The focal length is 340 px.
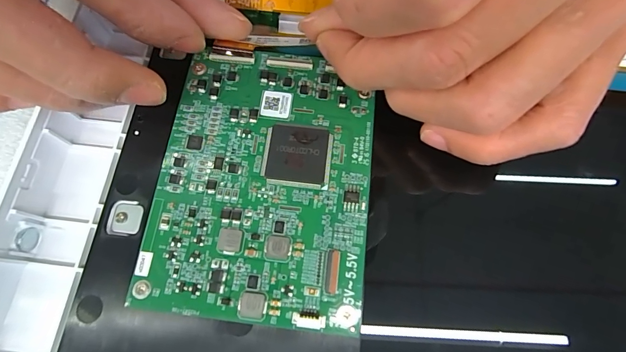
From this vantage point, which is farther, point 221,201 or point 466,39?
point 221,201

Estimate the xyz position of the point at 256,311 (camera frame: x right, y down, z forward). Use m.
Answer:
(-0.017, 0.040, 0.100)

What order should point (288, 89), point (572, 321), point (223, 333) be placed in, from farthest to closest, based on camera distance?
point (572, 321), point (288, 89), point (223, 333)

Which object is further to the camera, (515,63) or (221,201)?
(221,201)

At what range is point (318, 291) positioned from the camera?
4.09 inches

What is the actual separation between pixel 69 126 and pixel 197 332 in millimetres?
89

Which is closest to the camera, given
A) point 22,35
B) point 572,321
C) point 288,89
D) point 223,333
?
point 22,35

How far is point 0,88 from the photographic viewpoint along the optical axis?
0.094 m

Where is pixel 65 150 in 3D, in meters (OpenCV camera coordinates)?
(-0.090, -0.009, 0.124)

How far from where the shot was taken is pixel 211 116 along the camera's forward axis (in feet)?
0.399

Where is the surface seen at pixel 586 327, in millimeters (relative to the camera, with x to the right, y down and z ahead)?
(1162, 646, 1489)

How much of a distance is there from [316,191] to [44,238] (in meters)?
0.095

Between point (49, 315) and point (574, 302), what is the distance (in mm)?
2038

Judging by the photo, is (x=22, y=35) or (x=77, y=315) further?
(x=77, y=315)

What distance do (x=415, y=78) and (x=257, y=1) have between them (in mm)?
83

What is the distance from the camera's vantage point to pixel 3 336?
107 mm

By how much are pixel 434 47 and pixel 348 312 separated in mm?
77

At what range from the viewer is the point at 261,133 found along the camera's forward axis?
0.120 m

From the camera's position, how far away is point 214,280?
104 millimetres

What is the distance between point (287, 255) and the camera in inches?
4.20

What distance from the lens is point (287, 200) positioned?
0.369 feet

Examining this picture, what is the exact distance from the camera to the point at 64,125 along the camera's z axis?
4.93 inches

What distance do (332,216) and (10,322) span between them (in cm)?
10.9
